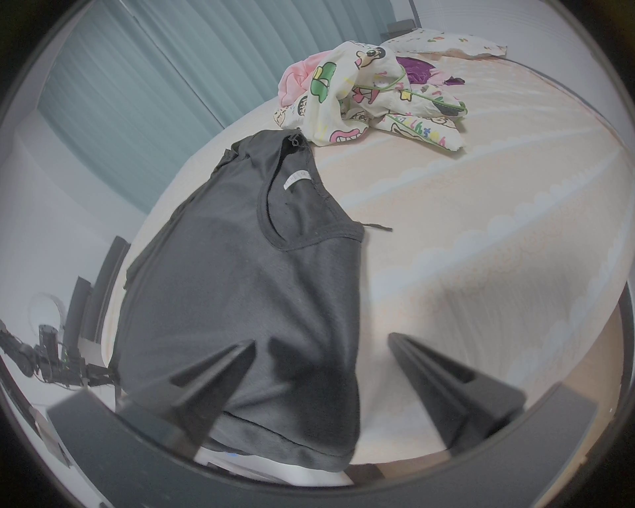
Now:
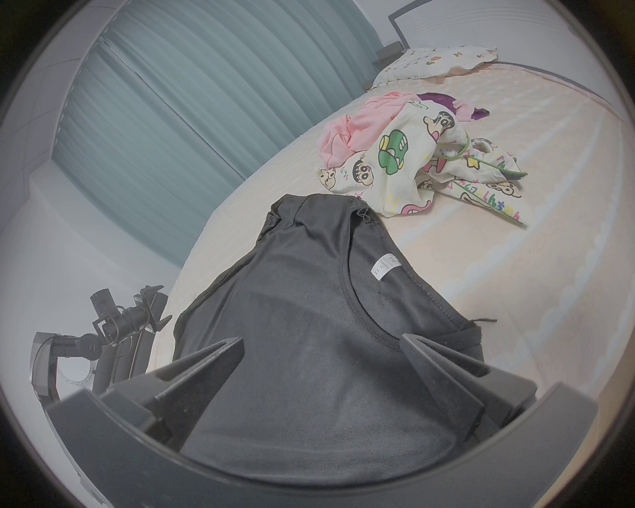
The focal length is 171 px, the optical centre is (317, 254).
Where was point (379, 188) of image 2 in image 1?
[309, 114]
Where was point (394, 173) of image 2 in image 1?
[324, 100]
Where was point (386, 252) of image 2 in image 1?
[301, 169]
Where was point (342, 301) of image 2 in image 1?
[254, 212]
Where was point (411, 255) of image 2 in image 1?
[326, 173]
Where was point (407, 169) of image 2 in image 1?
[330, 93]
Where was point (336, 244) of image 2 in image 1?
[268, 168]
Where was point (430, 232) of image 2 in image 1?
[351, 156]
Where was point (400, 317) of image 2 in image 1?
[294, 221]
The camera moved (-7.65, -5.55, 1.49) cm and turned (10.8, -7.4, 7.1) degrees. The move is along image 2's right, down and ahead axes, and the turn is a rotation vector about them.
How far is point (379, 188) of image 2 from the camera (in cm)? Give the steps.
Match in image 1: (309, 114)
Lens distortion: too large to triangulate
Depth ≈ 19.1 cm
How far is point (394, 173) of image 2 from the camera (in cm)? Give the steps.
Match in image 1: (324, 100)
Lens distortion: too large to triangulate
Depth ≈ 17.1 cm
